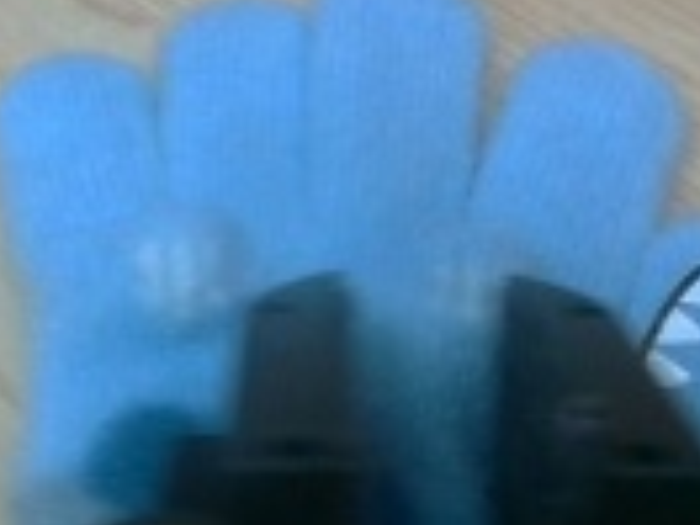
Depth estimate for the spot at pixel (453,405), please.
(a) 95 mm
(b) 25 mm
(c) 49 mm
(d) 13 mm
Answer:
a
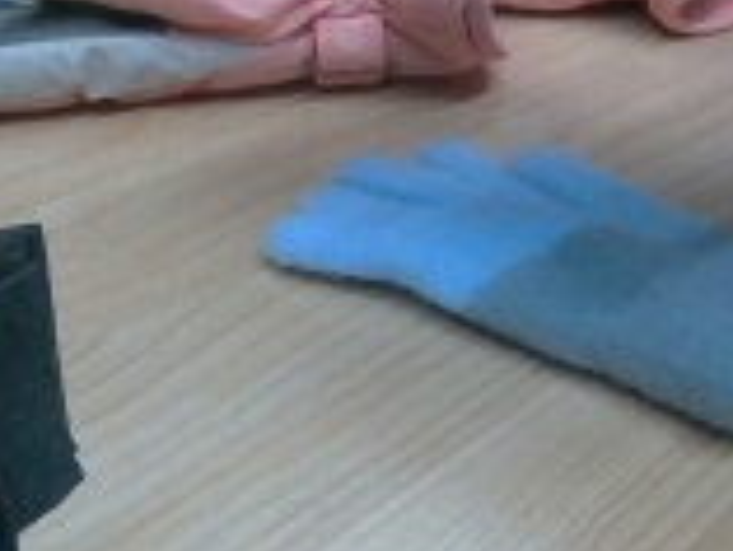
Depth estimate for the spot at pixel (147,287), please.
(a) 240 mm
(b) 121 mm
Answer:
a
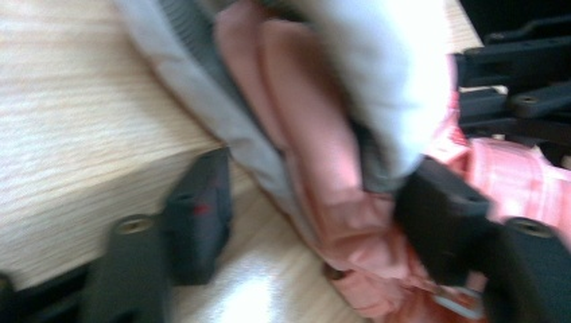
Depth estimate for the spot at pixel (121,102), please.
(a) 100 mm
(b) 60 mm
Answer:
a
